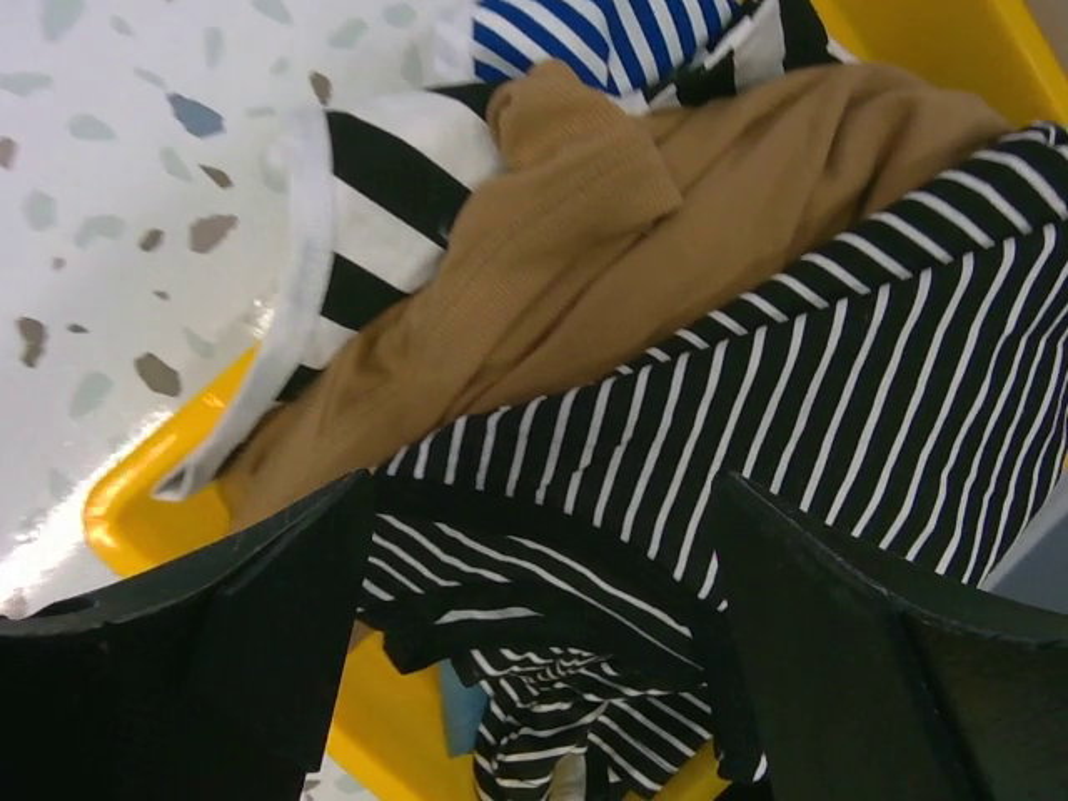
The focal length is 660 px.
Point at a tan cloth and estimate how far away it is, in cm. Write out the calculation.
Location: (624, 226)
Endpoints: (492, 106), (637, 352)
Apparent size = sqrt((637 - 492)**2 + (352 - 106)**2) = 286 px
Actual size ~ 8.3 cm
Distance from the camera = focal length * actual size / apparent size = 660 * 8.3 / 286 = 19.2 cm
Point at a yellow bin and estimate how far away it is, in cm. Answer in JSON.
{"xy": [980, 45], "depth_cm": 24.7}
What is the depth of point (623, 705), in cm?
28.3
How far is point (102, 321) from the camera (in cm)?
25.8
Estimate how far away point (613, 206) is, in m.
0.187
